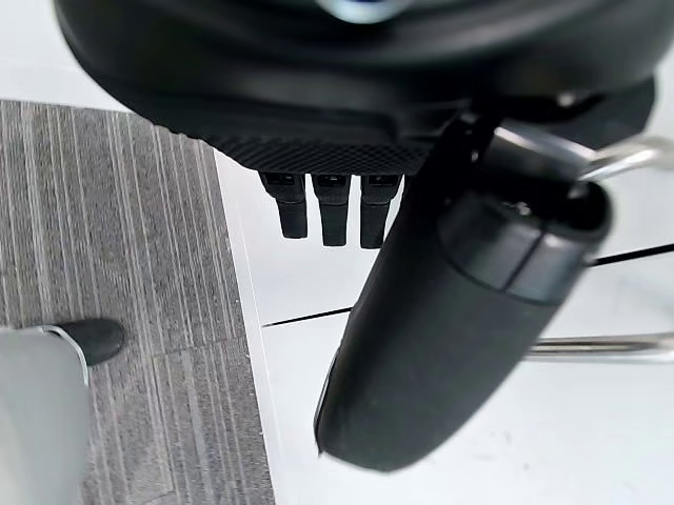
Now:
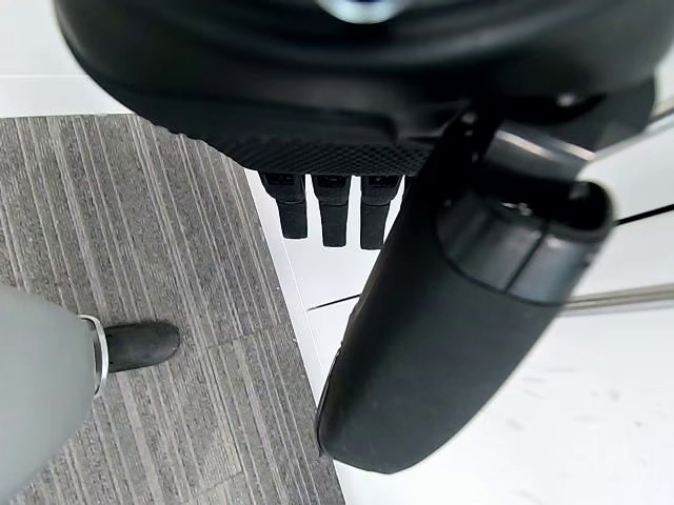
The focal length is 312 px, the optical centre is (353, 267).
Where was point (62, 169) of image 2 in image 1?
[28, 156]
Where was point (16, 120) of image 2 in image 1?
out of view
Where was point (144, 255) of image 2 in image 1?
[100, 252]
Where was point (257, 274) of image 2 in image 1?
[217, 284]
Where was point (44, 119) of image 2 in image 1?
[18, 104]
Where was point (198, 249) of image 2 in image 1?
[158, 253]
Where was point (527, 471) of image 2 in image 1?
out of view
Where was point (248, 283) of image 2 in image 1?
[206, 293]
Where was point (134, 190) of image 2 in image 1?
[100, 186]
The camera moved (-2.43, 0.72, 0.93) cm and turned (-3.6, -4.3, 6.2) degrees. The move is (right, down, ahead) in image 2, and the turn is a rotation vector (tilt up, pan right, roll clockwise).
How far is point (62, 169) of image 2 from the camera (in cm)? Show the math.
In image 1: (28, 156)
Lens distortion: too large to triangulate
Depth by eye ~ 50.4 cm
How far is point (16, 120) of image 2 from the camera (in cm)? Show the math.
In image 1: out of view, so can't triangulate
Depth by eye ~ 47.9 cm
